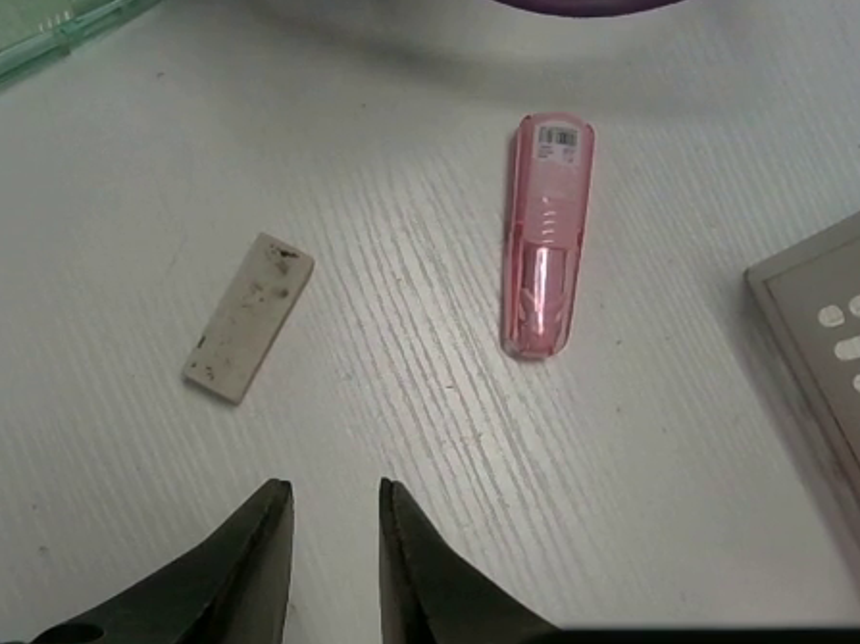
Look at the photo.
With respect to the pink translucent plastic case at (545, 235), is the green translucent plastic case at (49, 16) on the right or the left as seen in the photo?
left

is the pink translucent plastic case at (545, 235) less than 50 millimetres across
True or false?
True.

Considering only the image's vertical axis, to reach the pink translucent plastic case at (545, 235), which way does the green translucent plastic case at (49, 16) need to move?
down

